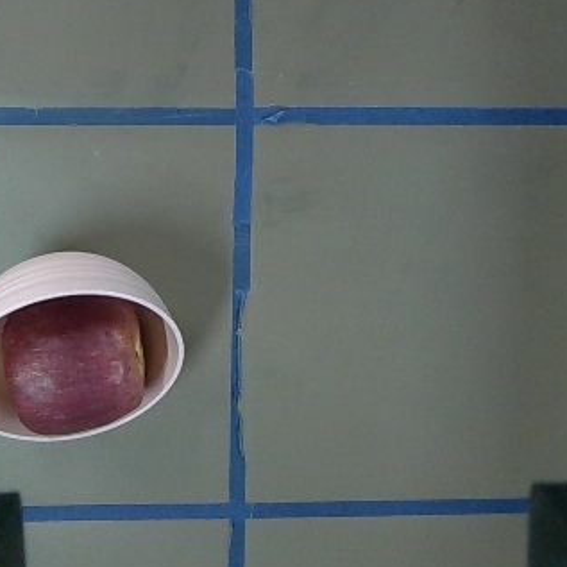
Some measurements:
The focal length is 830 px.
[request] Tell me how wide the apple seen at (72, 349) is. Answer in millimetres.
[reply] Around 69 mm across.
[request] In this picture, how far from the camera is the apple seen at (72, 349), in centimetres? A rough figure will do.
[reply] Roughly 42 cm from the viewpoint.
